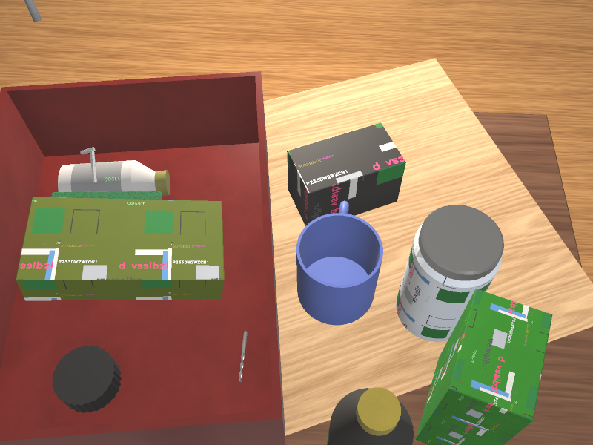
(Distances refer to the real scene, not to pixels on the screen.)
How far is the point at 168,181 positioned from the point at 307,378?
28.9cm

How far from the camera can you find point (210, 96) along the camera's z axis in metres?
0.699

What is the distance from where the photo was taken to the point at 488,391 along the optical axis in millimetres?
433

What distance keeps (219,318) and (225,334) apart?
0.021 meters

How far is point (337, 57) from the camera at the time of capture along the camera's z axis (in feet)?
6.211

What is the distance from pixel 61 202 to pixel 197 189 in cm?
20.6

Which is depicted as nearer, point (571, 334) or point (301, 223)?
point (571, 334)

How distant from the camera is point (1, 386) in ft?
1.963

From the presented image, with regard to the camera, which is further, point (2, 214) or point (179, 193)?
point (179, 193)

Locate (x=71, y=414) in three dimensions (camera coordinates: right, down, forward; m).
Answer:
(-0.225, 0.192, 0.582)

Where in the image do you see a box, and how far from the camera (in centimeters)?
(345, 173), 65.1 centimeters

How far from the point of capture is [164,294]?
548 mm

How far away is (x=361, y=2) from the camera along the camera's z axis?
2.048 metres

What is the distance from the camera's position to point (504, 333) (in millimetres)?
459

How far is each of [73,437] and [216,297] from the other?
0.172 metres

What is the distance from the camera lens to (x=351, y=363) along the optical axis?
2.003 ft

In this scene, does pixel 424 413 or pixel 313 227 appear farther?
pixel 313 227

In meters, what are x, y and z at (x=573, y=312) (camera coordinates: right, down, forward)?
(0.304, 0.099, 0.640)
